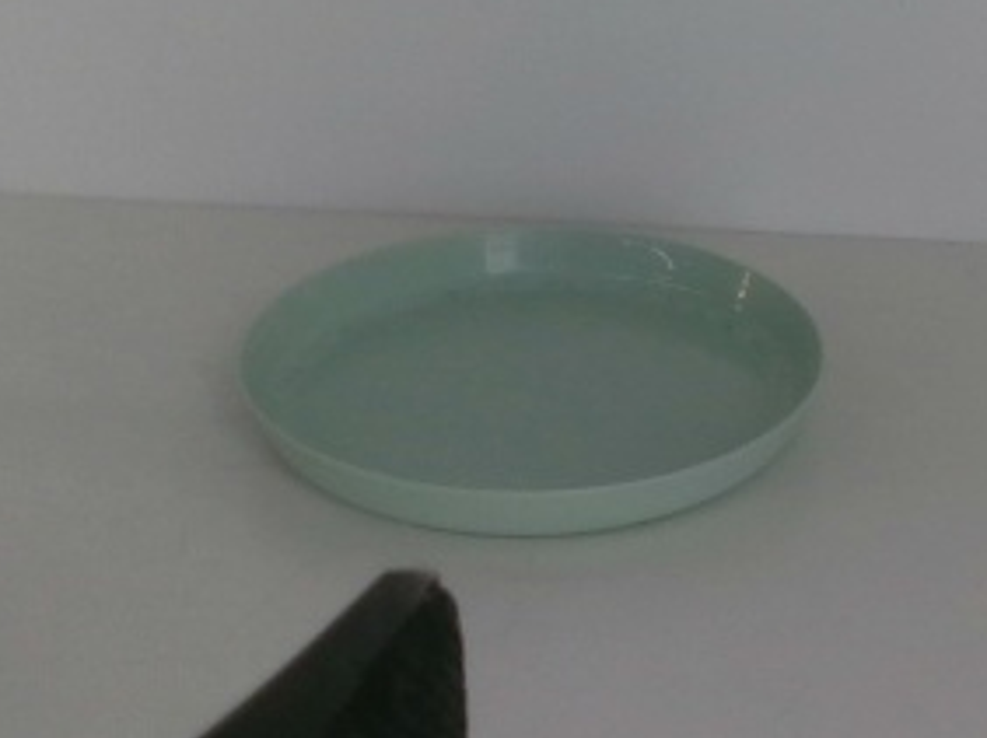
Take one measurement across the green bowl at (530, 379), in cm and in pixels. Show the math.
Physical size ≈ 18.1 cm
Edges: (243, 381), (813, 381)
Apparent size = 813 - 243 = 570 px
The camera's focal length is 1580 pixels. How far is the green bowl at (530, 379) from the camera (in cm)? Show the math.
Depth = focal length · physical size / apparent size = 1580 · 18.1 / 570 = 50.2 cm
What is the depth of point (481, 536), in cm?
44.4
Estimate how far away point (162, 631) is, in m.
0.399
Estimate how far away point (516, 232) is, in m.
0.600
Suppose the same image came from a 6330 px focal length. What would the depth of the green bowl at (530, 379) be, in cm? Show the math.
Depth = focal length · physical size / apparent size = 6330 · 18.1 / 570 = 201.0 cm
